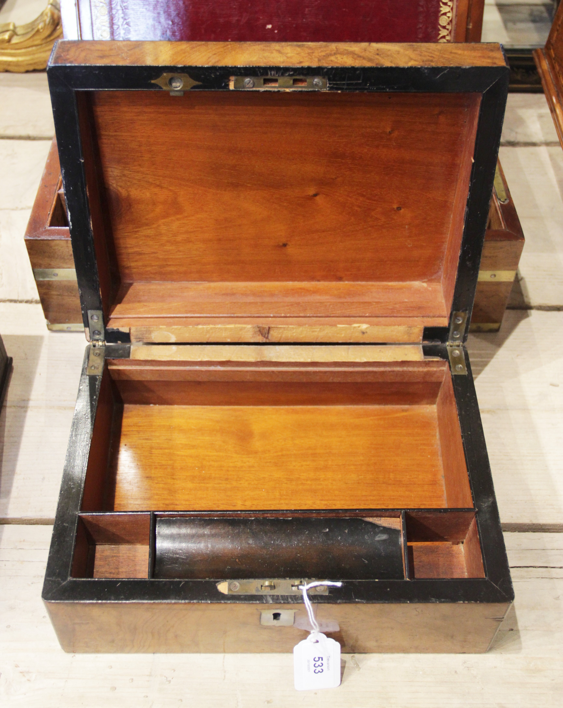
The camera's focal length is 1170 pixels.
1. The open wooden writing box at (277,347) — how wide is it in reality (inches)?
10.2
2. What's the range from the camera to the open wooden writing box at (277,347) (inches)?
34.0
3. camera to the brass lock plate at (278,83) distance pls
(in inches)
29.1
4. Estimate the distance between the camera and the brass clasp plate at (267,586). (in inches)
28.6
5. For a 0.6 in opening, is the white auction tag at (316,663) narrow enough?
No.
6. In this picture, how far from the camera is the white auction tag at (316,663) (inches)?
29.7
